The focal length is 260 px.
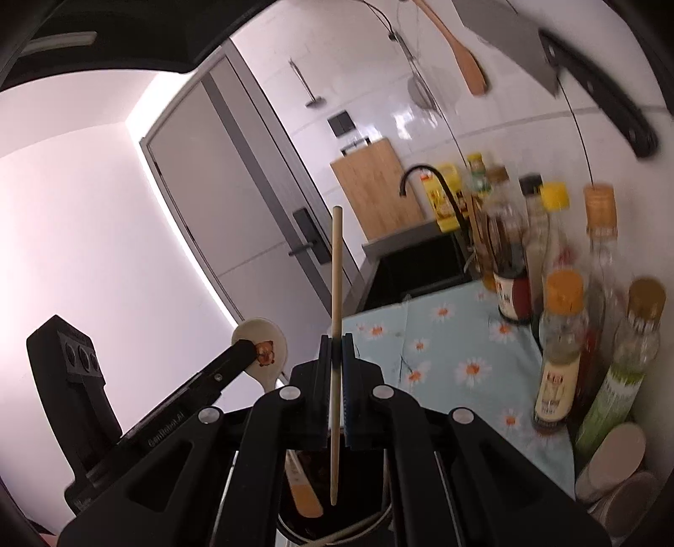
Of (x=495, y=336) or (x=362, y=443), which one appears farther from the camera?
(x=495, y=336)

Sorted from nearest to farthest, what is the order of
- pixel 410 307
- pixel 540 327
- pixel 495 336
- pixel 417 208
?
pixel 540 327
pixel 495 336
pixel 410 307
pixel 417 208

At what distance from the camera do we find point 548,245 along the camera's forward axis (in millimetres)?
210

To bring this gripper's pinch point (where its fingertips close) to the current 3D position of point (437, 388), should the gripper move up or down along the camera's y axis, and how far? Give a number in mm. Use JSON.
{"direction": "down", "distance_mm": 131}

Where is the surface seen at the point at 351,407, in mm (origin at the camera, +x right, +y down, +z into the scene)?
(6, 41, 76)

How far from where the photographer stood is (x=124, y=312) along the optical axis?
1.022 metres

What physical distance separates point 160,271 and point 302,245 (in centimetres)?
87.7

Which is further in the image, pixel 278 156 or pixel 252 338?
pixel 278 156

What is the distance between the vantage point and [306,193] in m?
1.091

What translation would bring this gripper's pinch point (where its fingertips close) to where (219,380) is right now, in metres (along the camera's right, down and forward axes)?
(-0.074, 0.028, 0.015)

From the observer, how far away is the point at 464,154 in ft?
2.447

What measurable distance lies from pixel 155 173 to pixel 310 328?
1393mm

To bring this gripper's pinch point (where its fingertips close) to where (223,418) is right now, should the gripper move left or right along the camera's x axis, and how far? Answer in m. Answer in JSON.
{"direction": "left", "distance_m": 0.036}

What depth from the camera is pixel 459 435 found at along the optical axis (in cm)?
5.9

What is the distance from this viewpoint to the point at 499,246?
0.338 m

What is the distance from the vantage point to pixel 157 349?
114.2cm

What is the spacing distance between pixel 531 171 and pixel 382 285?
659 mm

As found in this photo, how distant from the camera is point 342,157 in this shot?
0.939 m

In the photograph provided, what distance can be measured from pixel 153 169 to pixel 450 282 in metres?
1.775

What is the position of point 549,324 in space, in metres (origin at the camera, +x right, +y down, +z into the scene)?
(0.171, 0.036, 0.151)

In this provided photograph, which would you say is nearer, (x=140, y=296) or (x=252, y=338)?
(x=252, y=338)

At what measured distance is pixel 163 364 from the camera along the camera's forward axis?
1.139m

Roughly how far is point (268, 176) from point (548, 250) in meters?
1.130

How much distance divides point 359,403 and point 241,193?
1294 millimetres

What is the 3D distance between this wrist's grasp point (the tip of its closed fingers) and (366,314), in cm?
54.3

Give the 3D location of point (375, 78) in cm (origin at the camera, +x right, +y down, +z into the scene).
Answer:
(15.7, -76.2, 75.6)

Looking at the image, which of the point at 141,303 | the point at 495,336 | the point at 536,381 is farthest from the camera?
the point at 141,303
